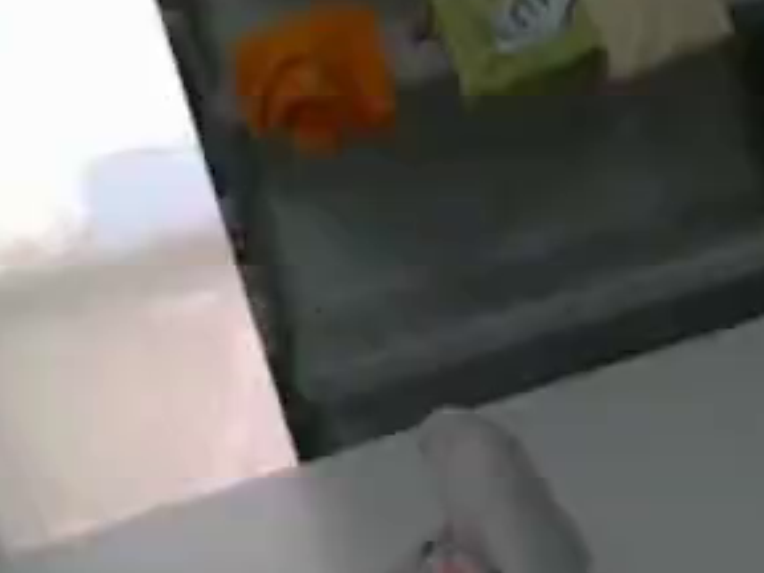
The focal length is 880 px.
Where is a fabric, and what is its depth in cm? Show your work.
Pixel: (513, 27)
Endpoints: (450, 50), (585, 14)
Size in pixels = √((585 − 450)² + (50 − 14)²) = 140 px
Real size ≈ 18.0 cm
Distance = focal length × real size / size in pixels = 880 × 18.0 / 140 = 113.1 cm
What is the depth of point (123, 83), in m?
1.547
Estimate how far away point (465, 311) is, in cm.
126.1
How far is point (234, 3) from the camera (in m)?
1.371
